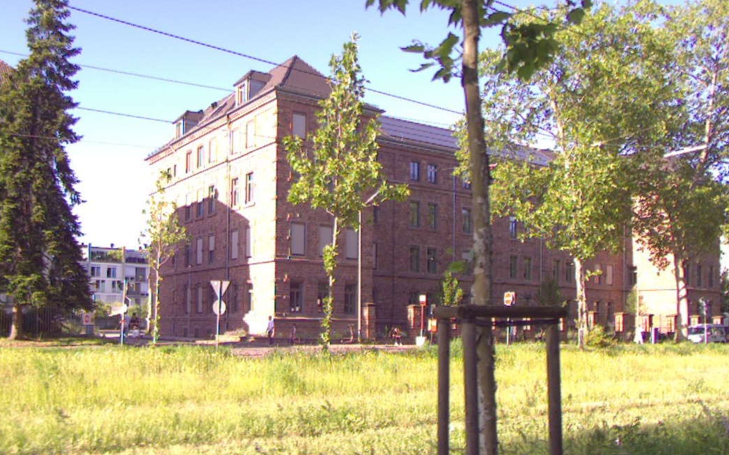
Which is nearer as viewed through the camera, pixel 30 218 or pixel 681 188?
pixel 30 218

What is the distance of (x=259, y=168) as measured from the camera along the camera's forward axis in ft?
157

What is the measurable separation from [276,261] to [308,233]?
129 inches

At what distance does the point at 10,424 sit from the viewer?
676cm

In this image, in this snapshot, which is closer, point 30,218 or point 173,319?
point 30,218

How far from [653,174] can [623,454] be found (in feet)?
142

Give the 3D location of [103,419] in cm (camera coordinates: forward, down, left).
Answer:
(732, 209, 297)

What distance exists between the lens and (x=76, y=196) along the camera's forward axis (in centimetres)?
3415

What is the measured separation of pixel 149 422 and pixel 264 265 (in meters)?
39.1

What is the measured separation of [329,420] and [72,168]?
29462mm

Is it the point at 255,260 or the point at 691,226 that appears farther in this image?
the point at 255,260

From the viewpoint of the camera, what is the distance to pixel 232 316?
4906 cm

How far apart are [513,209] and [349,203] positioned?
8.12m

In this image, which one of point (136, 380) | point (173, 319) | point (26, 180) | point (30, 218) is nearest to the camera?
point (136, 380)

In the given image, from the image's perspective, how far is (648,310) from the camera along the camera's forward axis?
77.4 meters

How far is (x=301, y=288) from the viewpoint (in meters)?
47.0

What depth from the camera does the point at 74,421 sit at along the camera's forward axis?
279 inches

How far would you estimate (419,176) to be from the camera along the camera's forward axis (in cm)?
6250

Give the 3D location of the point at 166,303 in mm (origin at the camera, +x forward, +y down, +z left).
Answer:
(58978, 6423, 17657)

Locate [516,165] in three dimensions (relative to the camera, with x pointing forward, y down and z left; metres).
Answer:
(40.65, -3.20, -8.25)

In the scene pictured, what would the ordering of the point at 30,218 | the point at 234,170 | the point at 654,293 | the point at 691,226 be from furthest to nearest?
the point at 654,293
the point at 234,170
the point at 691,226
the point at 30,218

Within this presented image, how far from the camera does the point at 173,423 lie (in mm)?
7532

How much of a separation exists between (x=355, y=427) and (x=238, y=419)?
55.7 inches
